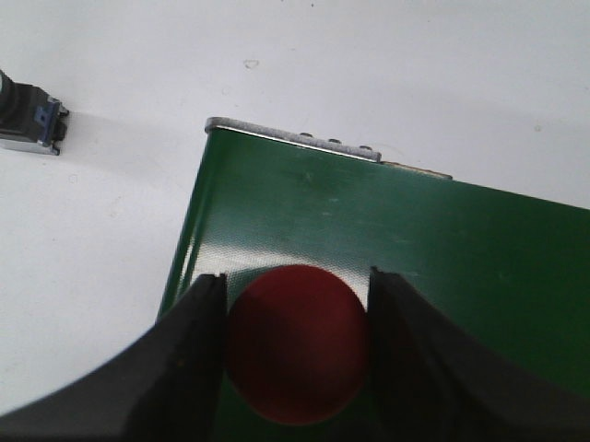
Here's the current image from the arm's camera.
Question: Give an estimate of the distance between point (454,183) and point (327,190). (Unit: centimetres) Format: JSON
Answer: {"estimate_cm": 5.6}

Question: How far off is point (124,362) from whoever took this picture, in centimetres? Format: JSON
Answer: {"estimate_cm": 7.7}

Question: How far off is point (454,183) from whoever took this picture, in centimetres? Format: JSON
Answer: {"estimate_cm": 20.0}

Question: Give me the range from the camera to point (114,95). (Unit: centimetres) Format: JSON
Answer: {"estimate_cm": 27.9}

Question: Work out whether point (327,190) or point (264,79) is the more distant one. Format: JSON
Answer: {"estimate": "point (264,79)"}

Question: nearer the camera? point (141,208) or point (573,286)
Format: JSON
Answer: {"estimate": "point (573,286)"}

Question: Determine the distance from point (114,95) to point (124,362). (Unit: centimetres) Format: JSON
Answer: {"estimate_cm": 23.7}

